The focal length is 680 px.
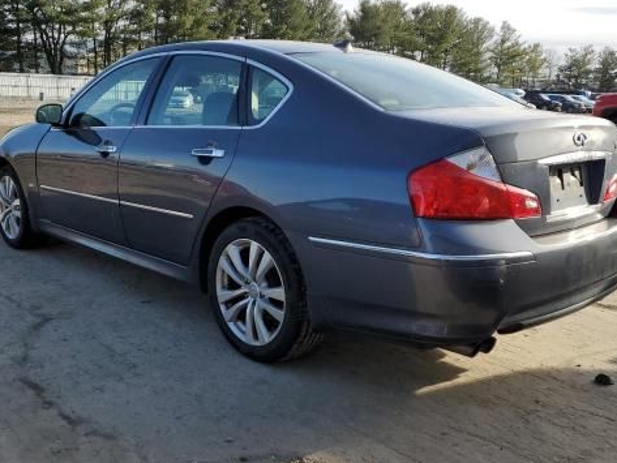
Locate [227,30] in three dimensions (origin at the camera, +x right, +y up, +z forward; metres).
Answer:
(-6.67, 16.57, 55.32)

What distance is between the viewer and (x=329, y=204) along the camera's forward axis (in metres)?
3.00

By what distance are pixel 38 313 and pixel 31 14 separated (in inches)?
1842

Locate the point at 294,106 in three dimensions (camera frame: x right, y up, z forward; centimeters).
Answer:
(-7, 61, 331)

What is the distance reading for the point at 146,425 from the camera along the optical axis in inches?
112

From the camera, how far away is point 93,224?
4587mm

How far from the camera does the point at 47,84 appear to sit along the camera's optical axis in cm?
3689

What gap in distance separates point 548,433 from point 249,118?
2.03 metres

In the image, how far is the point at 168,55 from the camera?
166 inches

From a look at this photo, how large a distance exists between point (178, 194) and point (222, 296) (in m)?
0.64

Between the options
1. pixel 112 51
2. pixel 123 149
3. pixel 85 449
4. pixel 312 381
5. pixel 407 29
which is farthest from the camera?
pixel 407 29

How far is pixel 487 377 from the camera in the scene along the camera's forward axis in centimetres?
347

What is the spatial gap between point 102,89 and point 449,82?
94.6 inches

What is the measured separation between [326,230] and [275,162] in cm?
47

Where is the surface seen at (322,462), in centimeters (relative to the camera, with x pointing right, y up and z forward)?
(5, -90, 266)

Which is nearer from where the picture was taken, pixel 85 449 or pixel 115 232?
pixel 85 449

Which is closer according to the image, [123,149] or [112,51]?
[123,149]

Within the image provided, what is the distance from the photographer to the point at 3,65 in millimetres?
47316

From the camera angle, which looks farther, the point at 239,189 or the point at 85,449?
the point at 239,189

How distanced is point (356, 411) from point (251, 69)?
1.84 meters

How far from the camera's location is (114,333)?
384cm

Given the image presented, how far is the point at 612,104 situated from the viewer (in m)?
17.9

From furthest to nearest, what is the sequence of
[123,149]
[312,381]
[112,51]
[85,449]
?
1. [112,51]
2. [123,149]
3. [312,381]
4. [85,449]
